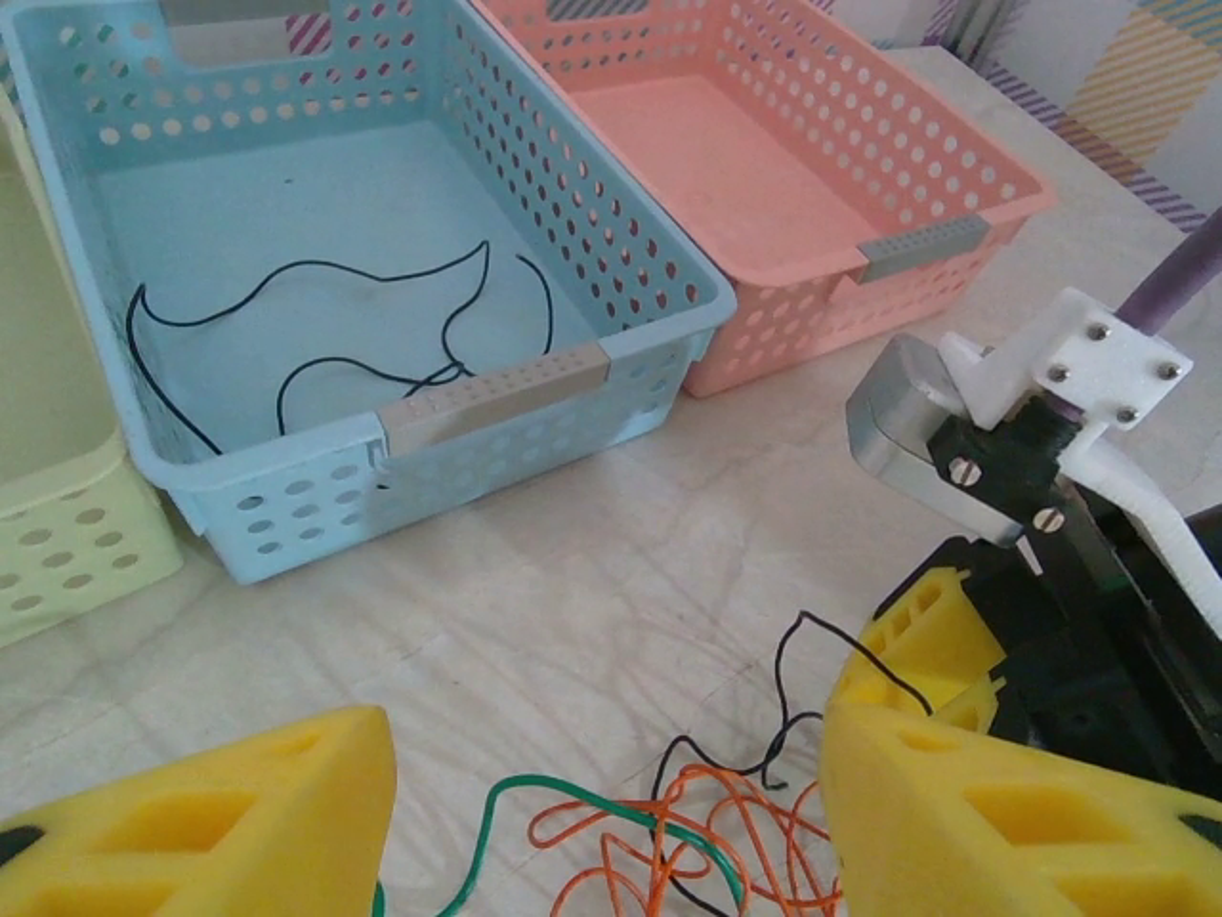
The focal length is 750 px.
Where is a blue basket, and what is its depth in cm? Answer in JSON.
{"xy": [384, 153], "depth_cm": 43.8}
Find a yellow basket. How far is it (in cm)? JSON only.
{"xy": [86, 535], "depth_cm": 22.8}
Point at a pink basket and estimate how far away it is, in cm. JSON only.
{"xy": [850, 201], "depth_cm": 47.6}
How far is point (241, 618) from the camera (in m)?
0.268
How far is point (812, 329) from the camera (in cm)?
35.8
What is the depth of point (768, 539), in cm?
32.1
